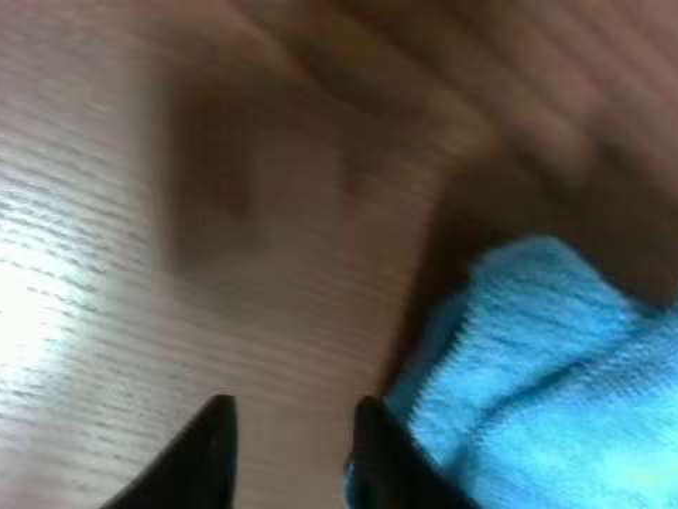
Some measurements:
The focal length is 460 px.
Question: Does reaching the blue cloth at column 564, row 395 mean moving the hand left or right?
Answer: right

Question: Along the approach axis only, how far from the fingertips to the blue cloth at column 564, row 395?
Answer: 0.8 in

